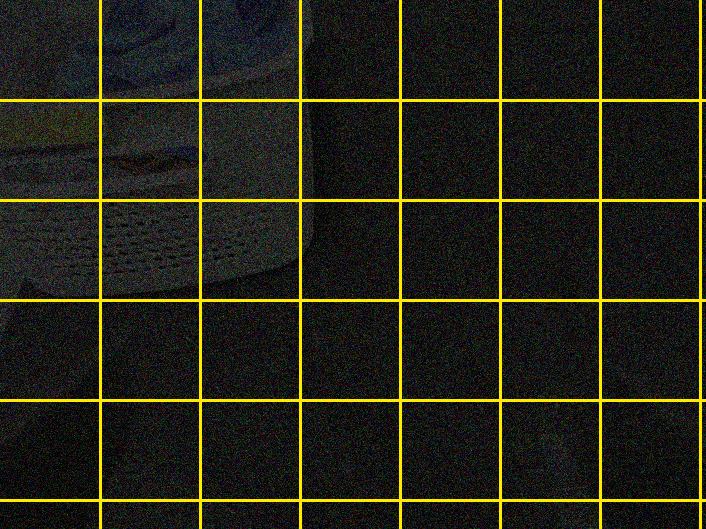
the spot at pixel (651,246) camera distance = 0.45 meters
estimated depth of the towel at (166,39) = 0.54 meters
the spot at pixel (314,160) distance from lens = 0.54 meters
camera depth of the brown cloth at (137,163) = 0.46 meters
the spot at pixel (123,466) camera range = 0.35 meters
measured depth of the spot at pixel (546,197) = 0.50 meters
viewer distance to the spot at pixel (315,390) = 0.38 meters
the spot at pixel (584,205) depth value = 0.49 meters
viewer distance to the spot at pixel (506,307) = 0.42 meters
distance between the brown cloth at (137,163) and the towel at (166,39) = 0.15 meters
